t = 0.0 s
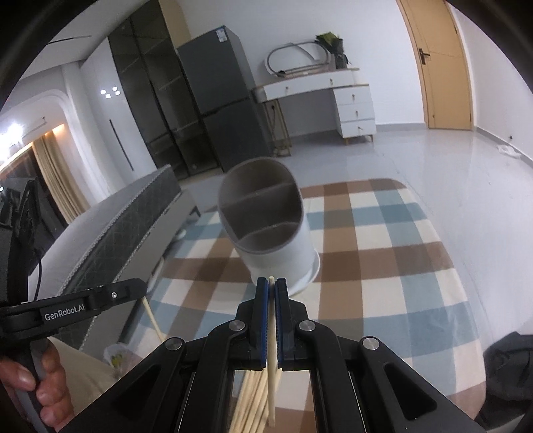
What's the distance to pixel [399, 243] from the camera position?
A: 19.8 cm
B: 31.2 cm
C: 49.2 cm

B: 31.2 cm

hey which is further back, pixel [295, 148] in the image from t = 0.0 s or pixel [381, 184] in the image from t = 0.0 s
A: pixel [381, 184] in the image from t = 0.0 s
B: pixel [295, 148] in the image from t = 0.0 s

B: pixel [295, 148] in the image from t = 0.0 s

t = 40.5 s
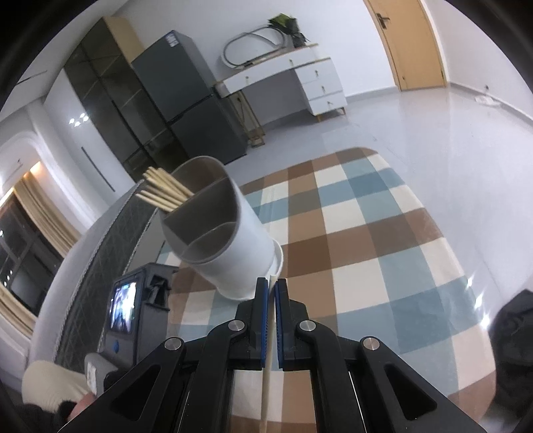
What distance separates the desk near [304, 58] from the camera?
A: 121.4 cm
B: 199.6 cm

A: 121.4 cm

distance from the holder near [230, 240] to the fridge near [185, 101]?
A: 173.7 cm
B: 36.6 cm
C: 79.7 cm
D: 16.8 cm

A: 173.7 cm

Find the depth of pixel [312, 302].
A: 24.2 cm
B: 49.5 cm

A: 24.2 cm

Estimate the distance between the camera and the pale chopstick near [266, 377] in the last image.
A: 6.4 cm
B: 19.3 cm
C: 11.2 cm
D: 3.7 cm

B: 19.3 cm

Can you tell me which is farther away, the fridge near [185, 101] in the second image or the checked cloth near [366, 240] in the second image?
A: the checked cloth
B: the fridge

B: the fridge

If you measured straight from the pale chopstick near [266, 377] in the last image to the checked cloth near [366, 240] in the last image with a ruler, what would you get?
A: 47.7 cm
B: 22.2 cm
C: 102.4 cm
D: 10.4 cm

B: 22.2 cm

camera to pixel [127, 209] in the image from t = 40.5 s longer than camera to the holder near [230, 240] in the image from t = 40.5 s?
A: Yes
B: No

A: Yes

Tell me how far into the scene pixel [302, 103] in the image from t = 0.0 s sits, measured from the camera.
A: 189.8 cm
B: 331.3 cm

A: 189.8 cm

